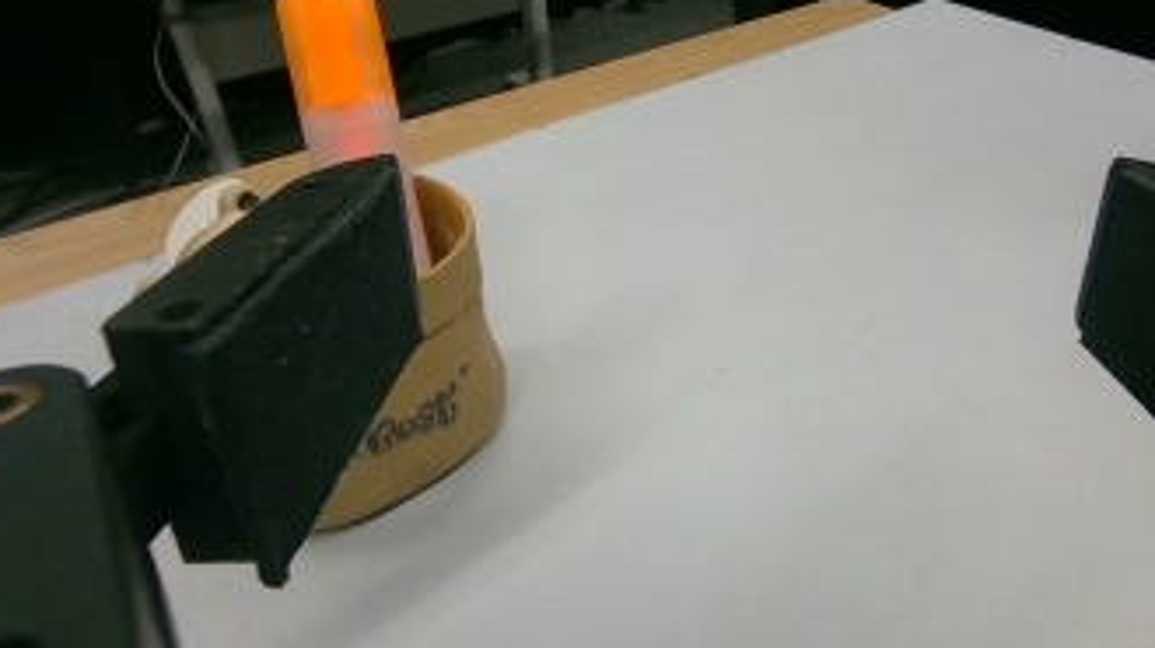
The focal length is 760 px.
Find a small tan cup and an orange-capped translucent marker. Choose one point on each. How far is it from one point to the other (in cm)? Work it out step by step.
Small tan cup: pixel (439, 418), depth ≈ 22.2 cm
Orange-capped translucent marker: pixel (330, 12), depth ≈ 21.4 cm
Offset in the image plane ≈ 12.0 cm
Depth offset = 22.2 − 21.4 = 0.8 cm
Distance = √(offset in the image plane² + depth offset²) = √(12.0² + 0.8²) = 12.0 cm
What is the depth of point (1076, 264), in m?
0.339
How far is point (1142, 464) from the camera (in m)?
0.247
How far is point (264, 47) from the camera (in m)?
1.549
